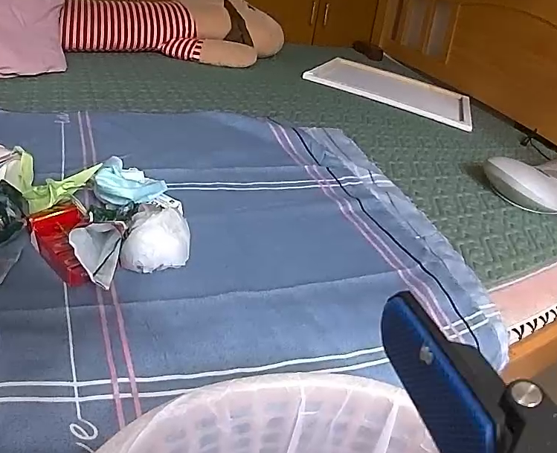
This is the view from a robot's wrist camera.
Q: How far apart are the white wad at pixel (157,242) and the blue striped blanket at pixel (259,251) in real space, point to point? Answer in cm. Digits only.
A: 13.6
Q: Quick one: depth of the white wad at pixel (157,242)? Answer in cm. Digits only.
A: 41.3
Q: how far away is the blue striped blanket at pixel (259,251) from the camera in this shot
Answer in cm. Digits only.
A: 51.3
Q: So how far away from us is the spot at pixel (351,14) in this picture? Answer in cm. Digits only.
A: 178.1
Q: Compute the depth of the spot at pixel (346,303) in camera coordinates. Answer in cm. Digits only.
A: 46.9
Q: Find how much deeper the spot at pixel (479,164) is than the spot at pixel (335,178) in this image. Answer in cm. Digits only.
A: 23.2
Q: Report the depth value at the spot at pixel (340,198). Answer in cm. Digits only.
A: 65.6
